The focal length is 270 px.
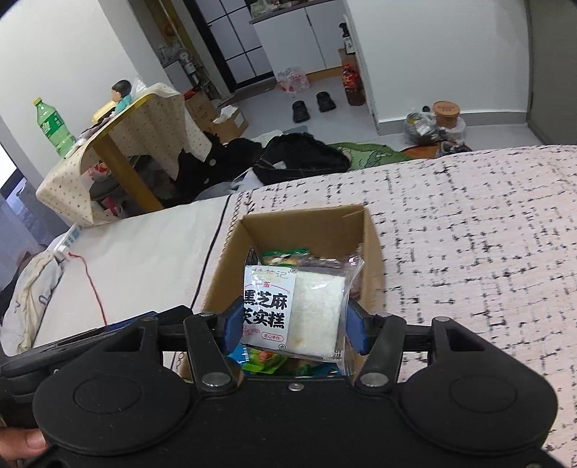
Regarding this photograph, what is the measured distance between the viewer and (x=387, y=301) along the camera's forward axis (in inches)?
11.49

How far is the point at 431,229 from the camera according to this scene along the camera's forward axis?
33.3 centimetres

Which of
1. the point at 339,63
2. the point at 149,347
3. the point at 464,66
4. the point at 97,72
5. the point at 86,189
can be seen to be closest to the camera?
the point at 149,347

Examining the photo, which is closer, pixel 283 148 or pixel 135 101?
pixel 135 101

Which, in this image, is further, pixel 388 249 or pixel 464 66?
pixel 464 66

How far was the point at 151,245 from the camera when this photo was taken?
534 millimetres

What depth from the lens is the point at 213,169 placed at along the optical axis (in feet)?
4.455

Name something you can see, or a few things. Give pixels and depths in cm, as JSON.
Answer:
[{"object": "patterned bedspread", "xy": [469, 223], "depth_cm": 31.0}, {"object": "sesame cake packet", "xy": [294, 310], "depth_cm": 12.8}]

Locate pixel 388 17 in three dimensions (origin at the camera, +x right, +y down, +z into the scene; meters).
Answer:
(0.405, -0.967, 0.828)

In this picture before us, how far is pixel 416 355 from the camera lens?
236 mm

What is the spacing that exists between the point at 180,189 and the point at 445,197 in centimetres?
124.0

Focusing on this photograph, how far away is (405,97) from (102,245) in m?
1.417

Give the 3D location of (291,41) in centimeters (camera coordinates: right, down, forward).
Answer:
(-4.3, -173.2, 191.2)

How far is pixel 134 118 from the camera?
931 millimetres

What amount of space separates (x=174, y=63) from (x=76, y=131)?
4.600 feet

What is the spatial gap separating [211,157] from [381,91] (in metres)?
0.935

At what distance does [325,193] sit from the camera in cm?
43.9

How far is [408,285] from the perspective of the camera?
0.295 meters
